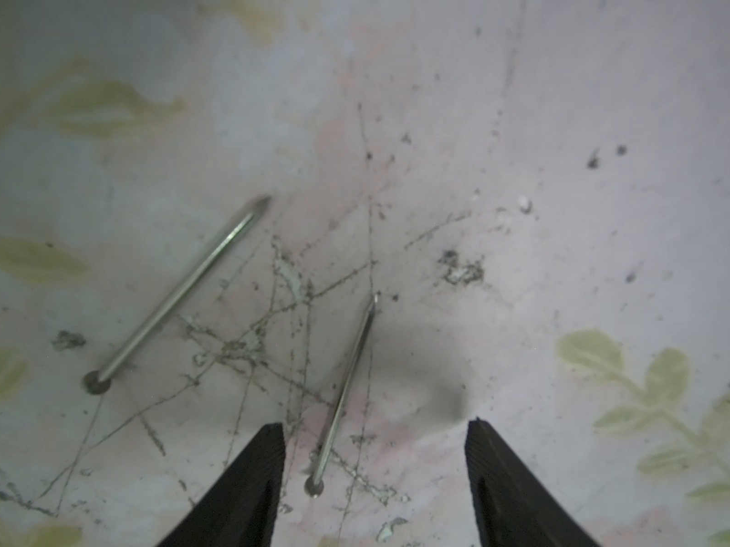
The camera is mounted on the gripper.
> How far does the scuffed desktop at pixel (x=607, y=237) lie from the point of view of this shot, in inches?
3.1 in
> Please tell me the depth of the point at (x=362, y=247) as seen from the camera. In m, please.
0.079 m
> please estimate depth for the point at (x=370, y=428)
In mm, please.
105 mm
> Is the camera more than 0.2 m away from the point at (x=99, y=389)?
no
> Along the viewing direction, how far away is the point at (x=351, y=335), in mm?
90 mm
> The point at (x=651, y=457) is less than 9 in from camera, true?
yes
